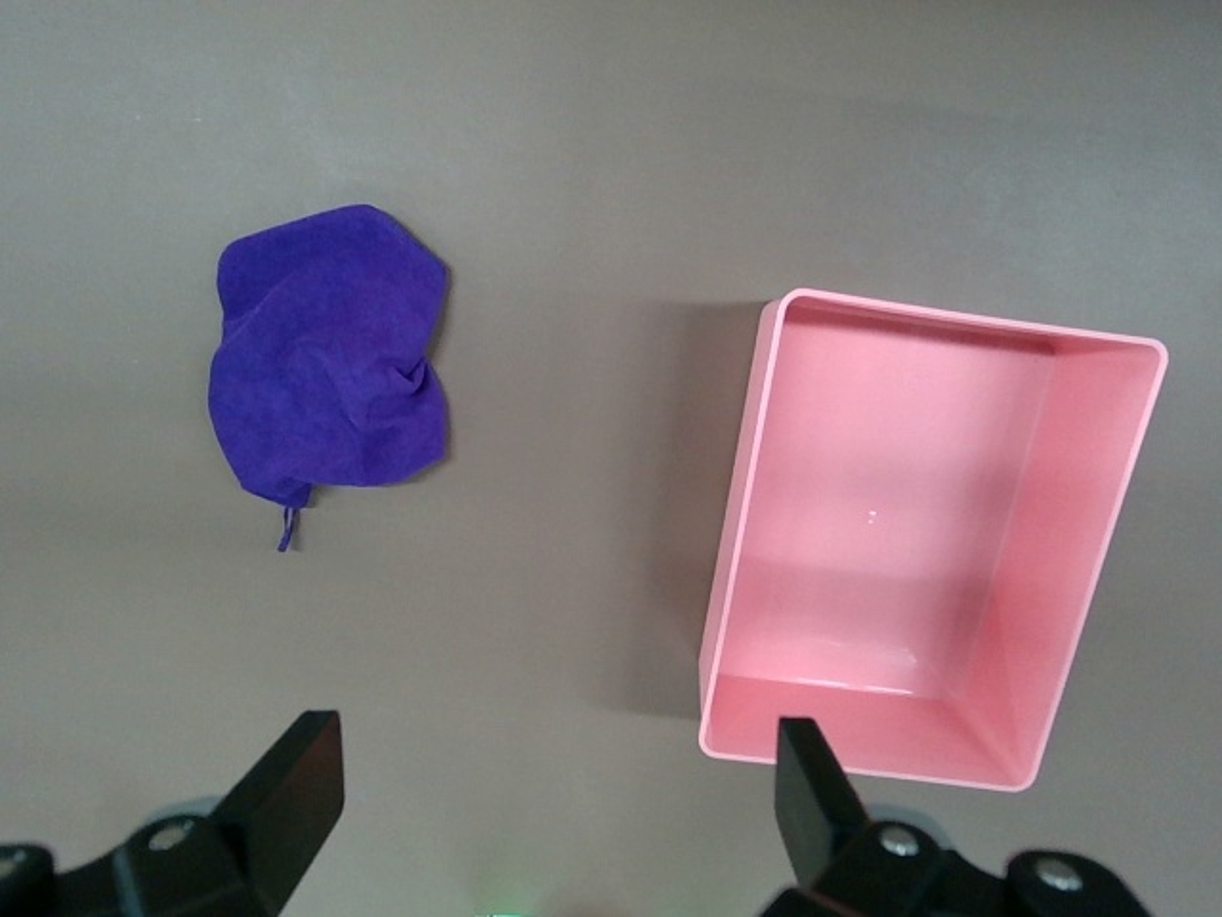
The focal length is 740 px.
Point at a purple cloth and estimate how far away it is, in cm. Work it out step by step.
Pixel: (325, 392)
Edges: (327, 213), (327, 484)
Size in the image = 484 - 213 = 271 px
Real size ≈ 19.1 cm
Distance = focal length × real size / size in the image = 740 × 19.1 / 271 = 52.2 cm
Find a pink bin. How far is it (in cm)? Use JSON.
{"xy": [936, 459], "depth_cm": 55.8}
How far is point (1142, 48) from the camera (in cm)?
49.2
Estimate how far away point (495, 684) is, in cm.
60.9
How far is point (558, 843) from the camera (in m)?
0.648
